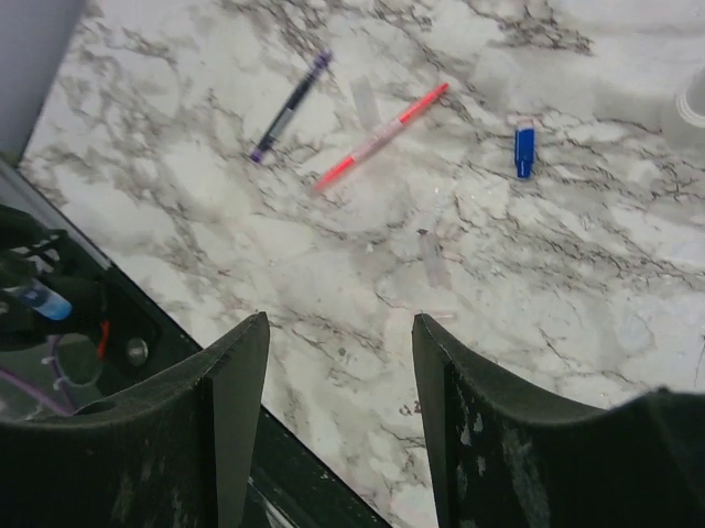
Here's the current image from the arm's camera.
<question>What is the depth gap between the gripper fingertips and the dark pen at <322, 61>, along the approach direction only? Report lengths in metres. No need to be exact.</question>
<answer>Approx. 0.30 metres.</answer>
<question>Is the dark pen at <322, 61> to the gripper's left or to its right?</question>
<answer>Left.</answer>
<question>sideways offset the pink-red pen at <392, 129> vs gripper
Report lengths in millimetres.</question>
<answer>Right by 36 millimetres.</answer>
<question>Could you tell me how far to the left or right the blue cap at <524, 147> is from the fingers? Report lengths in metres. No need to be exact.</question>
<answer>Right by 0.13 metres.</answer>
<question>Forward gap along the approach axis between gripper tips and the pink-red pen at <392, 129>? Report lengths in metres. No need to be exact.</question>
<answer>Approx. 0.22 metres.</answer>
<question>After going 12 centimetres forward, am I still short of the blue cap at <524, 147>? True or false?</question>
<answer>True.</answer>
